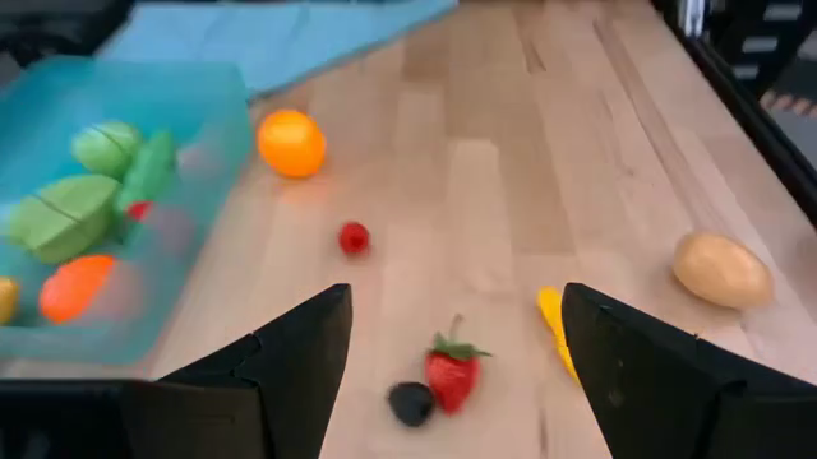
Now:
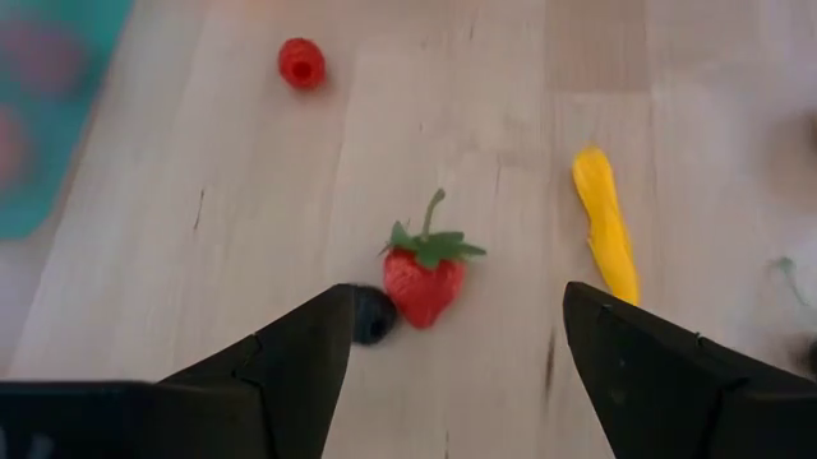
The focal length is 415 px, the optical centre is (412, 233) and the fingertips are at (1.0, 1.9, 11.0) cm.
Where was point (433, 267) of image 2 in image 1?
[463, 359]
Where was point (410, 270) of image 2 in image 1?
[446, 364]
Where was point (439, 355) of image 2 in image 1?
[465, 436]
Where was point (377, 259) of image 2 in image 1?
[415, 366]
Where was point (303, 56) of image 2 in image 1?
[357, 232]
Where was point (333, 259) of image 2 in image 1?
[382, 368]
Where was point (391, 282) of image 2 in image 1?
[432, 374]
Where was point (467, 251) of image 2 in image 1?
[480, 354]
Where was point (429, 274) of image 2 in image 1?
[460, 365]
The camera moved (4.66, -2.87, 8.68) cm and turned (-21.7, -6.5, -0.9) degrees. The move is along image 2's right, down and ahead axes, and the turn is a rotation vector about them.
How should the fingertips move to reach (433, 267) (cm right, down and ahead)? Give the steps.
Match in image 1: (463, 359)
Lens distortion: small
With the camera's turn undone = (463, 359) rotated by (21.7, 6.5, 0.9) degrees = (508, 200)
Disparity in x = 508 - 433 = 75 px
Pixels from centre = 508 - 412 = 96 px
Depth = (focal length × move right - pixels from centre × move ahead) / disparity = (415 × 4.66 - 96 × 8.68) / 75 = (1933.9 - 833.28) / 75 = 1100.62 / 75 = 14.7 cm
Right of the camera = (x - centre x) × depth / focal length = (433 - 412) × 14.7 / 415 = 0.7 cm
Down from the camera = (y - centre y) × depth / focal length = (267 - 233) × 14.7 / 415 = 1.2 cm
Offset = (right, down, depth) - fingertips = (0.7, 1.2, 14.7) - (1.0, 1.9, 11.0) = (-0.3, -0.7, 3.7) cm
Between the fingers? no
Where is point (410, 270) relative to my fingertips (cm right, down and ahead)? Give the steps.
Match in image 1: (446, 364)
Lens distortion: small
With the camera's turn undone = (446, 364) rotated by (21.7, 6.5, 0.9) degrees = (491, 204)
Disparity in x = 491 - 410 = 81 px
Pixels from centre = 491 - 412 = 79 px
Depth = (focal length × move right - pixels from centre × move ahead) / disparity = (415 × 4.66 - 79 × 8.68) / 81 = (1933.9 - 685.72) / 81 = 1248.18 / 81 = 15.4 cm
Right of the camera = (x - centre x) × depth / focal length = (410 - 412) × 15.4 / 415 = -0.1 cm
Down from the camera = (y - centre y) × depth / focal length = (270 - 233) × 15.4 / 415 = 1.4 cm
Offset = (right, down, depth) - fingertips = (-0.1, 1.4, 15.4) - (1.0, 1.9, 11.0) = (-1.1, -0.5, 4.4) cm
Between the fingers? no
